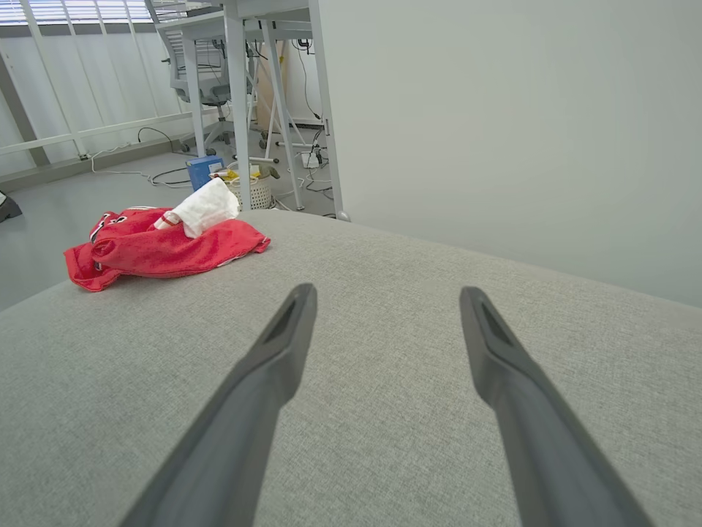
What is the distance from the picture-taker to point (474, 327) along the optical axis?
9.0 cm

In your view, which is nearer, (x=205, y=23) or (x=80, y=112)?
(x=205, y=23)

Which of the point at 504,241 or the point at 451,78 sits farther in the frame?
the point at 504,241

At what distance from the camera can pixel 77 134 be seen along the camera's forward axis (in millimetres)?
2471

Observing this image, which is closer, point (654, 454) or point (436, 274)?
point (654, 454)

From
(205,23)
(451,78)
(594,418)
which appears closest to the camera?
(594,418)

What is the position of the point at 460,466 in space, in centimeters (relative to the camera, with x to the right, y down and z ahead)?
(6.0, 11.2, 19.3)

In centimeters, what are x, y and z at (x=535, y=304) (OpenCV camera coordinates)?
(16.7, 3.7, 31.3)

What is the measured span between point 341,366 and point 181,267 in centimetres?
23.7

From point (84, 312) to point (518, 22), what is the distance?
0.635 meters

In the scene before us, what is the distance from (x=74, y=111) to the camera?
2.431 m

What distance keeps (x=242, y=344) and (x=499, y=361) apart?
0.262 metres

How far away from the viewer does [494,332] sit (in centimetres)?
8.7

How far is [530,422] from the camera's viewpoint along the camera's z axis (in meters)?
0.064

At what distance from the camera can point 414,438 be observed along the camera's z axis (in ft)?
0.696

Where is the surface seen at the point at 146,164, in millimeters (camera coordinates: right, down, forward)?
(-1424, -694, 2578)

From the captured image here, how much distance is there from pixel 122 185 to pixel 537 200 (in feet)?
7.616

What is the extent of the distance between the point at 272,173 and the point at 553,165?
4.448ft

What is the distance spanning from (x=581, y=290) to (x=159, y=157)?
3.049 metres

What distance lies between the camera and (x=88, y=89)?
2.438 meters

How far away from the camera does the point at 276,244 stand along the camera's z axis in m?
0.469

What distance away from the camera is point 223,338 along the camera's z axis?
12.39 inches

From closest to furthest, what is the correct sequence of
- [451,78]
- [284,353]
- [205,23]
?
[284,353] < [451,78] < [205,23]
